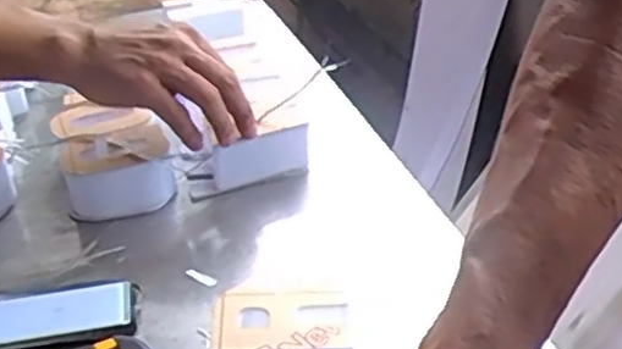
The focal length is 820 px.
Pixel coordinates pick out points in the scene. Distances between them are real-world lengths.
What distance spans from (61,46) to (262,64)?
23.2 cm

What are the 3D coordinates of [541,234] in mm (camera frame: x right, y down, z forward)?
(93, 24, 334)

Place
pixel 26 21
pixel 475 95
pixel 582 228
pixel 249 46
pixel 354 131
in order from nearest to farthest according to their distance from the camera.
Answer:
pixel 582 228 < pixel 26 21 < pixel 354 131 < pixel 249 46 < pixel 475 95

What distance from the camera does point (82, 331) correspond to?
0.534 m

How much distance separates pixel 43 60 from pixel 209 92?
0.125 metres

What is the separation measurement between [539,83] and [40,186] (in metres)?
0.455

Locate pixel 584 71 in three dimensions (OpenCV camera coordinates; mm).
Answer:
(118, -45, 361)

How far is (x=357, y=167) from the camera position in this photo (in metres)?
0.724

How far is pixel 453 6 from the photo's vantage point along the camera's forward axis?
1952 millimetres

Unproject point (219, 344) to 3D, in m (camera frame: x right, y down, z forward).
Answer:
(-0.052, 0.097, 0.464)

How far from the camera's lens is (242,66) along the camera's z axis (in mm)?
775

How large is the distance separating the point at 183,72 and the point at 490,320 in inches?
14.82

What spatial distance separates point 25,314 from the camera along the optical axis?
1.781 feet

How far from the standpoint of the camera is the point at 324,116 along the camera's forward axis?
68.8cm

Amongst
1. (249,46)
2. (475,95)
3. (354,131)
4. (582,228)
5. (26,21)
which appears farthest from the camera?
(475,95)

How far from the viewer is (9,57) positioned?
589mm

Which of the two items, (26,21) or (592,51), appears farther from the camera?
(26,21)

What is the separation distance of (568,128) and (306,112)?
345 millimetres

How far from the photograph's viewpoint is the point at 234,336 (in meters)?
0.472

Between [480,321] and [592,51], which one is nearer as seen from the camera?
[480,321]

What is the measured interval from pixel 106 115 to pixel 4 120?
0.332 feet

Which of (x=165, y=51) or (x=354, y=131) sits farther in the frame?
(x=354, y=131)

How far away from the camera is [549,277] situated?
0.332 meters
